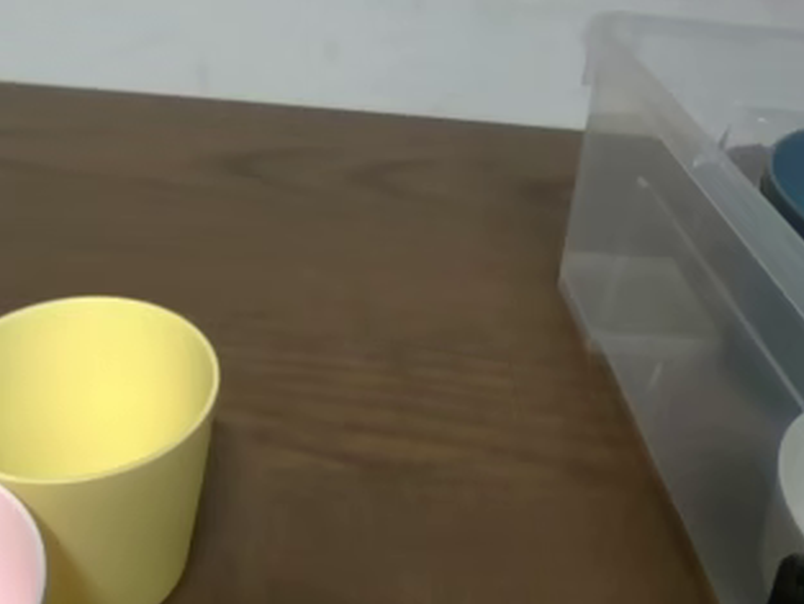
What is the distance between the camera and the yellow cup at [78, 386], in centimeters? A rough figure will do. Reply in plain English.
The yellow cup at [78, 386] lies at roughly 27cm from the camera.
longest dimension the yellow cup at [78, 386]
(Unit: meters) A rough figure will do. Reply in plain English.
The estimate for the length of the yellow cup at [78, 386] is 0.09m.
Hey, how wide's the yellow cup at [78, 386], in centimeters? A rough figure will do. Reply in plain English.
The real width of the yellow cup at [78, 386] is roughly 6cm.
